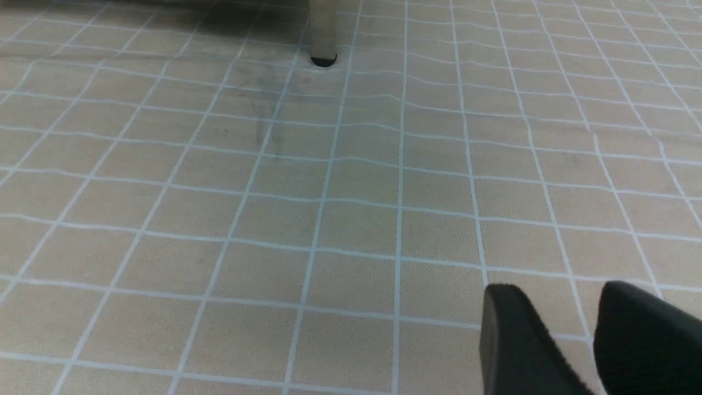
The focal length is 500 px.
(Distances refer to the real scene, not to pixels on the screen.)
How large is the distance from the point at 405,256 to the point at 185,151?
6.47 inches

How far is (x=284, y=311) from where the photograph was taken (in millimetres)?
248

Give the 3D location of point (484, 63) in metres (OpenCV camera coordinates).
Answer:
(0.111, -0.129, 0.452)

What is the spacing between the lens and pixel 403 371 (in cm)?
23.0

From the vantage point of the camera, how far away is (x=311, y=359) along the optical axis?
0.231 metres

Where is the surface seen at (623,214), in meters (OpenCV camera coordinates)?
(0.168, 0.005, 0.320)

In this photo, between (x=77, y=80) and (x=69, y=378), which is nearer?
(x=69, y=378)

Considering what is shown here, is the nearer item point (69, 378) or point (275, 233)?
point (69, 378)

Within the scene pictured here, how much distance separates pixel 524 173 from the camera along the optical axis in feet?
1.123

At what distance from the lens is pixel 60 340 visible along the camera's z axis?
0.229 m

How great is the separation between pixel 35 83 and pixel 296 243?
0.256 metres

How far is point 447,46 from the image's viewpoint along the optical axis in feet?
1.540

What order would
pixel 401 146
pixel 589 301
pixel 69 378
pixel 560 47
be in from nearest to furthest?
pixel 69 378 → pixel 589 301 → pixel 401 146 → pixel 560 47

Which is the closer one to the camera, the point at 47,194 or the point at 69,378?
the point at 69,378

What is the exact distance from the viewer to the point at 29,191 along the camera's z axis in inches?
11.60

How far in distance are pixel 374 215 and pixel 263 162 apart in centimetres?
8.6

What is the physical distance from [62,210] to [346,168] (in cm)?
17.0

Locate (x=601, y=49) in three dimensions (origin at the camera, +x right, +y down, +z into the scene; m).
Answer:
(0.236, -0.155, 0.491)

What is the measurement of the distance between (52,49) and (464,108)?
34.2cm

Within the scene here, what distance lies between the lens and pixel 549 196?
327 millimetres

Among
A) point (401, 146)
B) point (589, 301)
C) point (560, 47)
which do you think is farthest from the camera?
point (560, 47)

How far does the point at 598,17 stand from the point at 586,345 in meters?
0.436

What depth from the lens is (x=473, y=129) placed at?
0.375m
